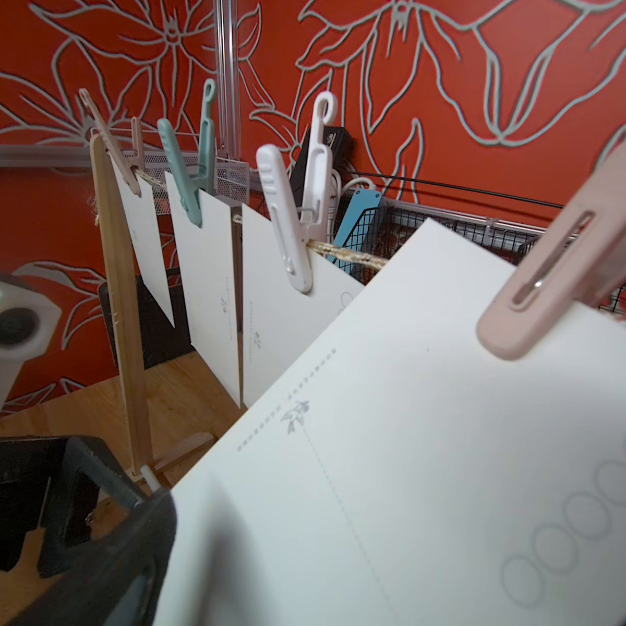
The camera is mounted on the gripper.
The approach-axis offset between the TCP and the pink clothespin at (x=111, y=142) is 252 millimeters.
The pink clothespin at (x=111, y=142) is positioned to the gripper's left.
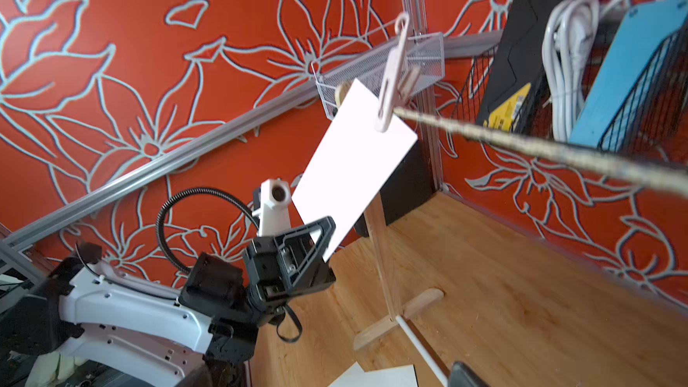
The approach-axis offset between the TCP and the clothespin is 174 millimeters.
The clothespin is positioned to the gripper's right.
